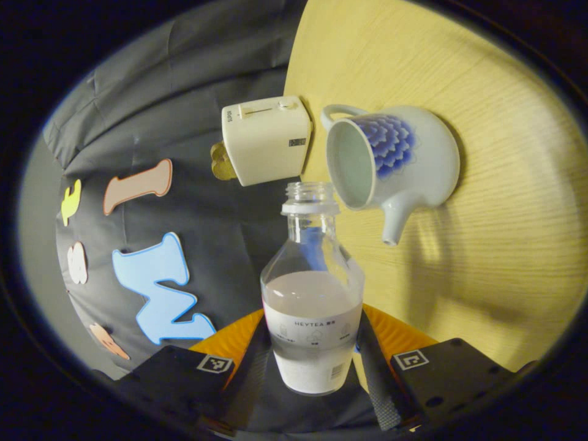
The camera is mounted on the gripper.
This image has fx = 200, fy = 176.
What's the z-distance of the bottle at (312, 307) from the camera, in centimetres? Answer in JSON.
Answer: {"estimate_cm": 9.1}
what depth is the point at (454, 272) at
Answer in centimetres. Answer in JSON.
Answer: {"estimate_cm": 11.7}
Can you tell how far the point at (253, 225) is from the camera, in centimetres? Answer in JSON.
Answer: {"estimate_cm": 51.5}
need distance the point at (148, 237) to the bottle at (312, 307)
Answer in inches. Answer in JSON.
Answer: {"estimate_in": 23.5}
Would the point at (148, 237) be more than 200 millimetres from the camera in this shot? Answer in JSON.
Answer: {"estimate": true}
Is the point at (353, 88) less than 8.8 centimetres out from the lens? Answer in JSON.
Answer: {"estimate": false}
